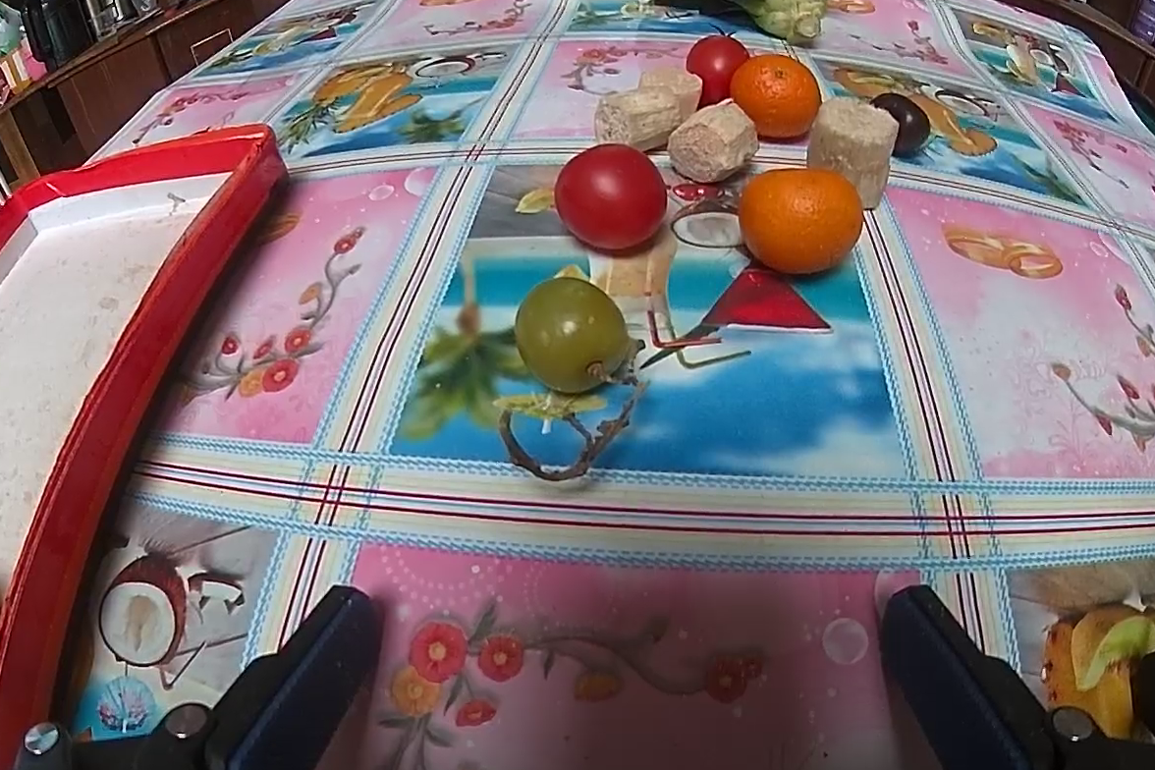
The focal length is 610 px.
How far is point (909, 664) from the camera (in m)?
0.094
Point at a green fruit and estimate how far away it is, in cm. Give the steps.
Location: (575, 342)
Endpoints: (528, 293), (610, 375)
Size in pixels = sqrt((610 - 528)**2 + (375 - 293)**2) = 116 px
Real size ~ 2.6 cm
Depth = focal length * real size / size in pixels = 610 * 2.6 / 116 = 13.7 cm
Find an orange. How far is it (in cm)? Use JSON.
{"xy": [797, 213], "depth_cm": 14.6}
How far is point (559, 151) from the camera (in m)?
0.211
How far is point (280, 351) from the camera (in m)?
0.154
